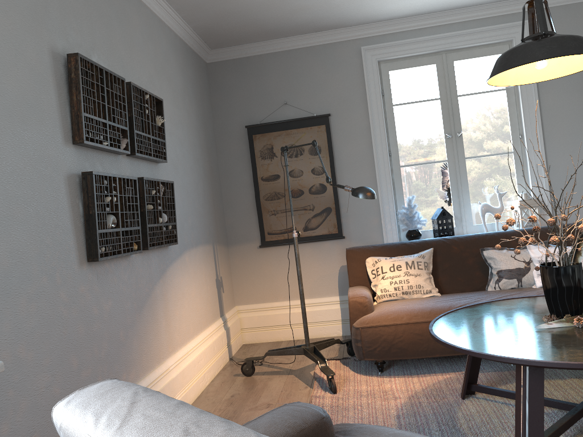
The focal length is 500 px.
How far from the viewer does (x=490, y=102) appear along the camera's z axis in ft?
14.6

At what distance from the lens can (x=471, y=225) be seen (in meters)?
4.48

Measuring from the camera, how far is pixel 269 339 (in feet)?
15.3

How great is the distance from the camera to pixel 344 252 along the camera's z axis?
4.60 meters

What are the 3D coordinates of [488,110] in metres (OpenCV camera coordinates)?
(1.74, -0.93, 4.45)

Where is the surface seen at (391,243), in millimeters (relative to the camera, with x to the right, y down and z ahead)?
(790, 226, 3990)

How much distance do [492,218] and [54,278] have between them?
3653mm

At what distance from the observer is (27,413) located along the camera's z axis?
181 cm

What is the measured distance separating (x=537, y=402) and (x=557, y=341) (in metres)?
0.26

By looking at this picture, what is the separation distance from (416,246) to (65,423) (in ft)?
10.6

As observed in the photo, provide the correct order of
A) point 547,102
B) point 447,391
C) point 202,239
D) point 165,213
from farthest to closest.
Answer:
point 547,102, point 202,239, point 165,213, point 447,391

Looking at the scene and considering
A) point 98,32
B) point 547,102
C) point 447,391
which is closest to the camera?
point 98,32

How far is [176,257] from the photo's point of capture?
3403 mm

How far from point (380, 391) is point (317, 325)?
1593 millimetres

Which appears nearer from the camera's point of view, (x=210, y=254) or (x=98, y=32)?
(x=98, y=32)

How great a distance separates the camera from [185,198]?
3.73 m

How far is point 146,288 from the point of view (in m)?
2.89

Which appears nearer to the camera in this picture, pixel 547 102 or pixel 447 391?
pixel 447 391

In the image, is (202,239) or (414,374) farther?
(202,239)

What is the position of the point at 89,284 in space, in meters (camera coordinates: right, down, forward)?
(-0.92, 0.32, 2.31)

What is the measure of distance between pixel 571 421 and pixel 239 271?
306cm

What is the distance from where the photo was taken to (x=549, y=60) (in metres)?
2.34

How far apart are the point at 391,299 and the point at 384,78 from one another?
2.05m
